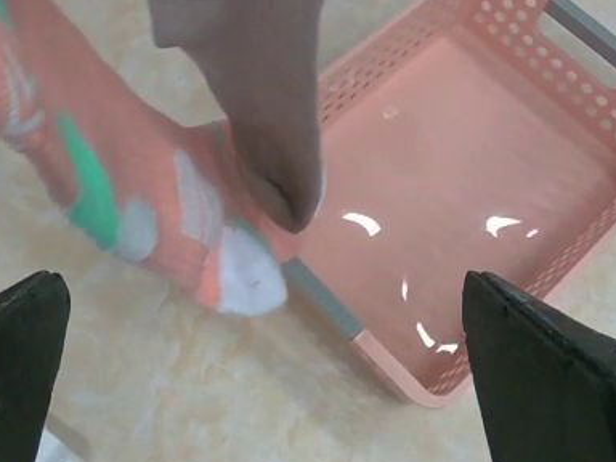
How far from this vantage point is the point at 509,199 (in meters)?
0.545

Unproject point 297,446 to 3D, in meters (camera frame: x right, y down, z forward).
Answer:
(-0.008, 0.144, 0.471)

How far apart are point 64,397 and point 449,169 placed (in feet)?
1.085

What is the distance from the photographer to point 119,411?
46.7 cm

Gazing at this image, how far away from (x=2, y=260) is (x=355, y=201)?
26.6 cm

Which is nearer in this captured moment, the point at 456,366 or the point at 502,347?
the point at 502,347

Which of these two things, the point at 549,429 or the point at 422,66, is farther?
the point at 422,66

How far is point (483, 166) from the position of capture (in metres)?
0.553

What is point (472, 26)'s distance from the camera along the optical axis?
587 mm

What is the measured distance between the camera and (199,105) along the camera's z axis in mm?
552

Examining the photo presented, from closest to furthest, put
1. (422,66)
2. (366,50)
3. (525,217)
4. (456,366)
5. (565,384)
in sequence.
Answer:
(565,384)
(456,366)
(366,50)
(525,217)
(422,66)

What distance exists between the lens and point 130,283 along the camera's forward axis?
0.498 m

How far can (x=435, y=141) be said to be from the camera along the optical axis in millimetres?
557

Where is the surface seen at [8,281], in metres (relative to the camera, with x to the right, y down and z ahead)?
(-0.217, 0.037, 0.489)

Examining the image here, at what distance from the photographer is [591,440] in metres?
0.094

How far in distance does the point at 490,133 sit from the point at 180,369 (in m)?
0.304

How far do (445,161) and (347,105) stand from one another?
89mm

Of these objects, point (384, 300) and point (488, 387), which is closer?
point (488, 387)

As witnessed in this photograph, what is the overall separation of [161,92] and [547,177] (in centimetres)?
31.4

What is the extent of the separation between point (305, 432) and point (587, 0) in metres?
0.448

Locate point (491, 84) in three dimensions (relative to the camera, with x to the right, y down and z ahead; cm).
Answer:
(15.1, -12.2, 58.1)

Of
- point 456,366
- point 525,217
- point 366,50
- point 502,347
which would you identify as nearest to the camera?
point 502,347

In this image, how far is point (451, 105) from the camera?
0.570 meters
